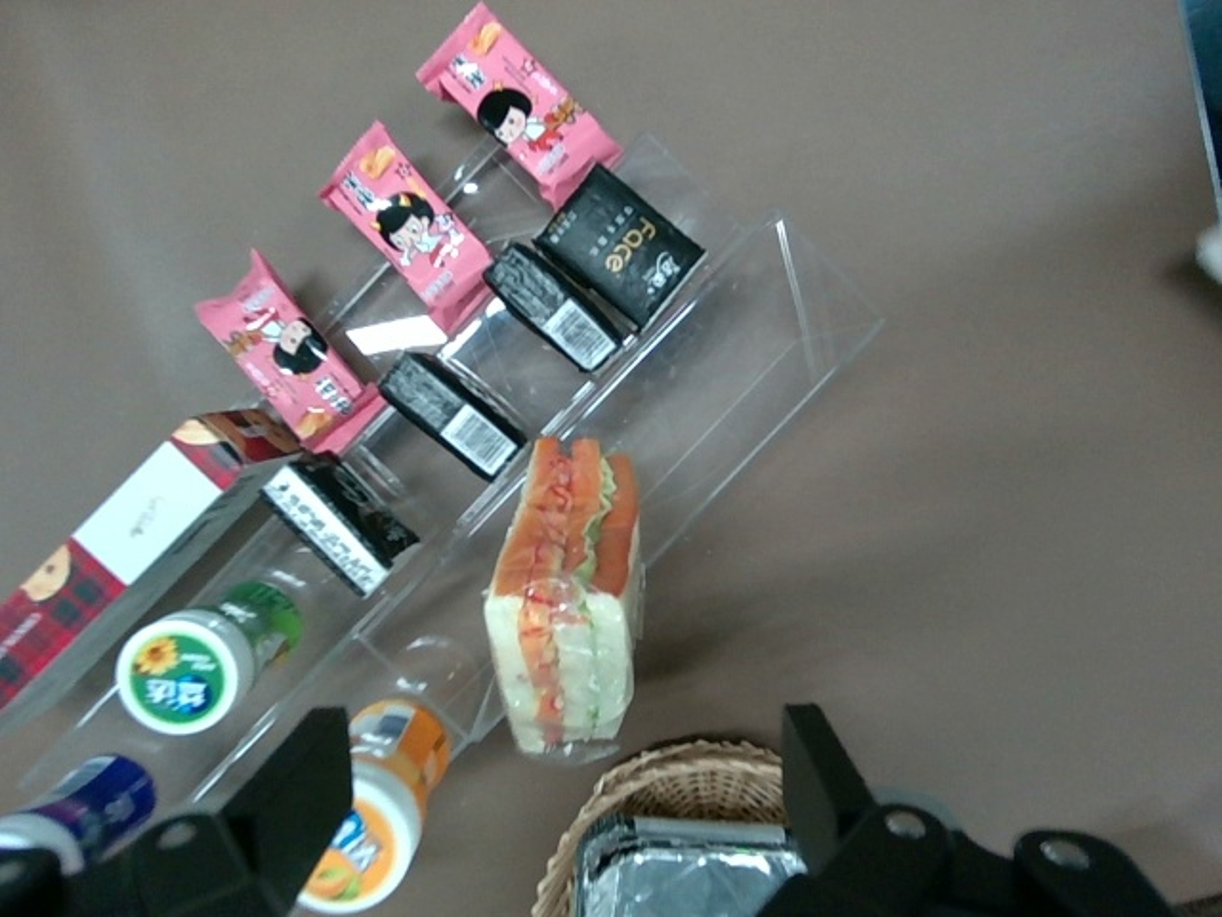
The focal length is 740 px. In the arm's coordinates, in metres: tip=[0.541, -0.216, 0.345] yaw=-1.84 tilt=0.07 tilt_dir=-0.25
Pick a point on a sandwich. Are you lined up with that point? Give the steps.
Sandwich: at (564, 602)
Spot straight below the gripper: (592, 600)
Gap right in the picture ≈ -0.010 m
Gap up in the picture ≈ -0.001 m
Picture right, in the arm's axes = (cos(yaw), sin(yaw)) = (cos(-1.84), sin(-1.84)) = (-0.266, -0.964)
Picture up, in the arm's axes = (-sin(yaw), cos(yaw)) = (0.964, -0.266)
Move = gap right × picture right + gap up × picture up = -0.010 × (-0.266, -0.964) + (-0.001) × (0.964, -0.266) = (0.002, 0.010) m
Goal = tip + move = (0.541, -0.216) + (0.002, 0.010) = (0.543, -0.206) m
Length of the move = √(0.002² + 0.010²) = 0.010 m
Lined up (within 0.02 m)? 0.010 < 0.02, so yes
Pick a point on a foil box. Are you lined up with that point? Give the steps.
Foil box: at (669, 881)
Spot straight below the gripper: (592, 600)
Gap right in the picture ≈ 0.033 m
Gap up in the picture ≈ -0.212 m
Picture right, in the arm's axes = (cos(yaw), sin(yaw)) = (cos(-1.84), sin(-1.84)) = (-0.266, -0.964)
Picture up, in the arm's axes = (-sin(yaw), cos(yaw)) = (0.964, -0.266)
Move = gap right × picture right + gap up × picture up = 0.033 × (-0.266, -0.964) + (-0.212) × (0.964, -0.266) = (-0.213, 0.025) m
Goal = tip + move = (0.541, -0.216) + (-0.213, 0.025) = (0.328, -0.191) m
Length of the move = √((-0.213)² + 0.025²) = 0.214 m
Lined up (within 0.02 m)? 0.214 ≥ 0.02, so no
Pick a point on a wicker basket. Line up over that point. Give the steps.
Wicker basket: at (669, 784)
Spot straight below the gripper: (592, 600)
Gap right in the picture ≈ 0.035 m
Gap up in the picture ≈ -0.172 m
Picture right, in the arm's axes = (cos(yaw), sin(yaw)) = (cos(-1.84), sin(-1.84)) = (-0.266, -0.964)
Picture up, in the arm's axes = (-sin(yaw), cos(yaw)) = (0.964, -0.266)
Move = gap right × picture right + gap up × picture up = 0.035 × (-0.266, -0.964) + (-0.172) × (0.964, -0.266) = (-0.175, 0.012) m
Goal = tip + move = (0.541, -0.216) + (-0.175, 0.012) = (0.366, -0.204) m
Length of the move = √((-0.175)² + 0.012²) = 0.175 m
Already lined up (within 0.02 m)? 0.175 ≥ 0.02, so no
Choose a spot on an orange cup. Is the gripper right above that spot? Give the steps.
Orange cup: at (373, 812)
Spot straight below the gripper: (592, 600)
Gap right in the picture ≈ -0.086 m
Gap up in the picture ≈ -0.086 m
Picture right, in the arm's axes = (cos(yaw), sin(yaw)) = (cos(-1.84), sin(-1.84)) = (-0.266, -0.964)
Picture up, in the arm's axes = (-sin(yaw), cos(yaw)) = (0.964, -0.266)
Move = gap right × picture right + gap up × picture up = -0.086 × (-0.266, -0.964) + (-0.086) × (0.964, -0.266) = (-0.060, 0.106) m
Goal = tip + move = (0.541, -0.216) + (-0.060, 0.106) = (0.481, -0.110) m
Length of the move = √((-0.060)² + 0.106²) = 0.122 m
Lined up (within 0.02 m)? 0.122 ≥ 0.02, so no
